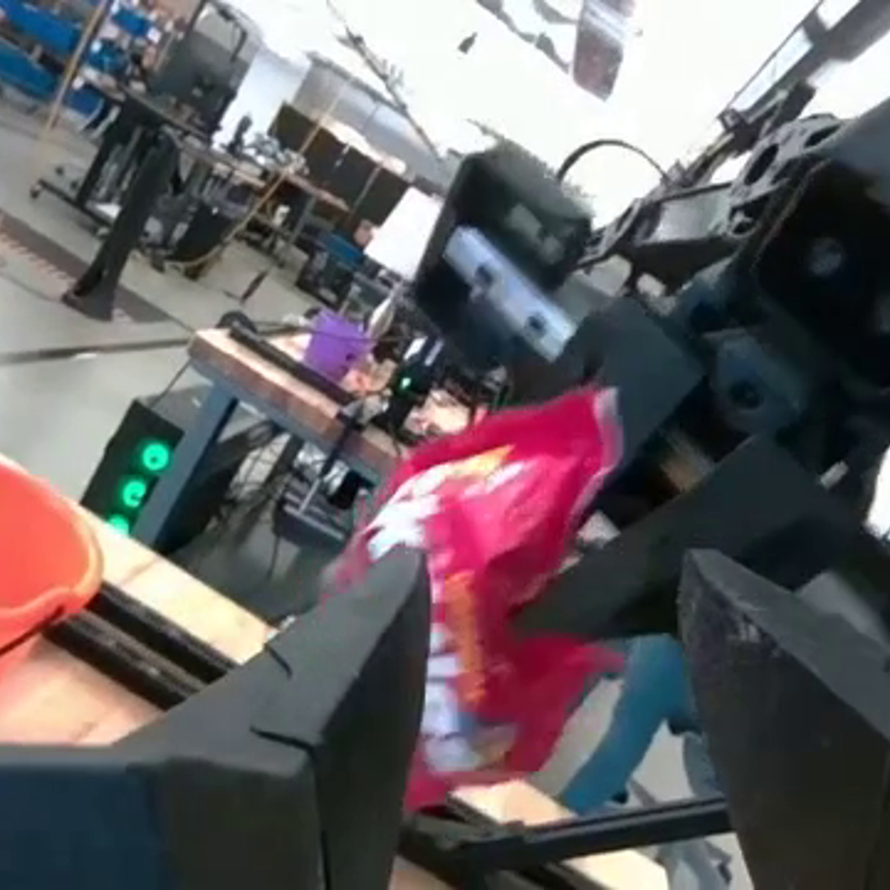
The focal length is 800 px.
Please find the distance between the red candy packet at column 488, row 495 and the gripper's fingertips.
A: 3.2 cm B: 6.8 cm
A: 3.2 cm
